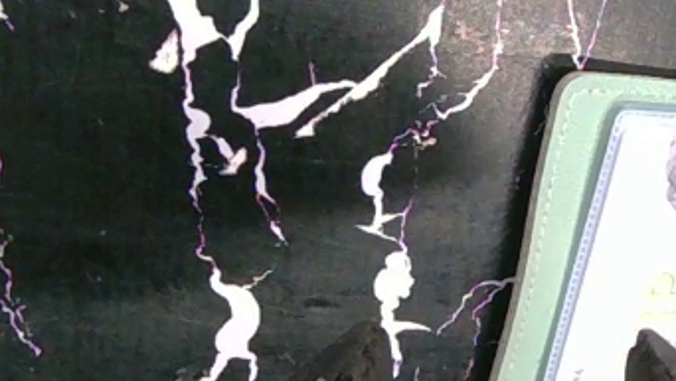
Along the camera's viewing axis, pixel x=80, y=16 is 156 mm out.
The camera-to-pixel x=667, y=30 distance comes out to 171 mm.
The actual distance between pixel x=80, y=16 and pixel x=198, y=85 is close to 22 mm.
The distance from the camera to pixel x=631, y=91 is 171 mm.
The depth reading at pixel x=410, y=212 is 182 mm.
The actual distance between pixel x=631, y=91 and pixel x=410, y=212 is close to 53 mm.
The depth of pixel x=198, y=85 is 164 mm.
